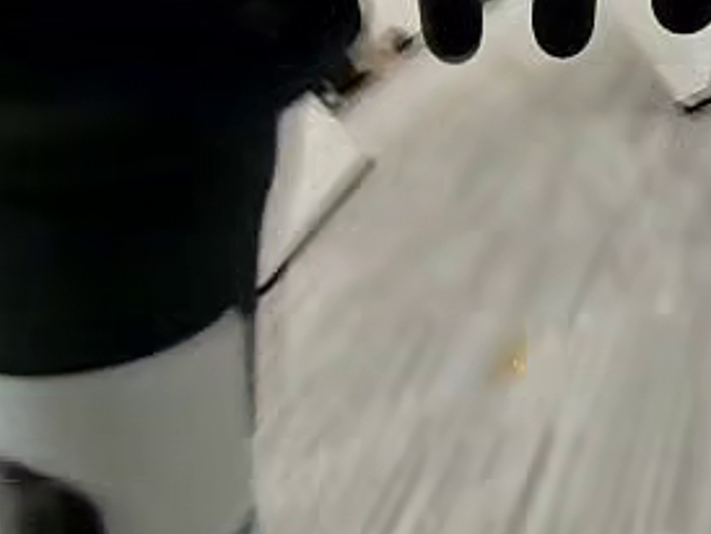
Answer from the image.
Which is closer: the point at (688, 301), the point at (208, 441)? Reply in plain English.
The point at (208, 441) is in front.

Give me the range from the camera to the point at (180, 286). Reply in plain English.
I'd estimate 86 mm.

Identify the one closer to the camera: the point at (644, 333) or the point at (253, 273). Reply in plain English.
The point at (253, 273) is closest.

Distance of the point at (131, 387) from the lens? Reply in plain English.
Estimated at 114 mm.

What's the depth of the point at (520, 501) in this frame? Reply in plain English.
1212 mm, roughly.

